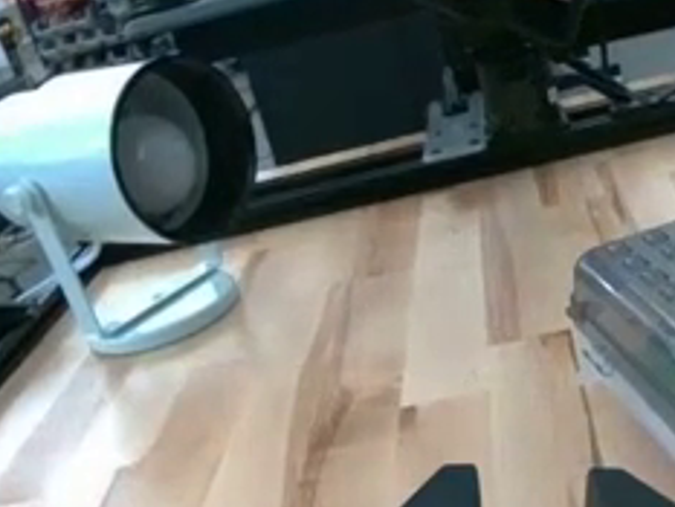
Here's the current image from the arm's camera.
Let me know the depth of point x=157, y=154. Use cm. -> 58.1 cm
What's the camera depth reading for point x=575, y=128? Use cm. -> 70.6 cm
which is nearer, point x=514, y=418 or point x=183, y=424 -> point x=514, y=418
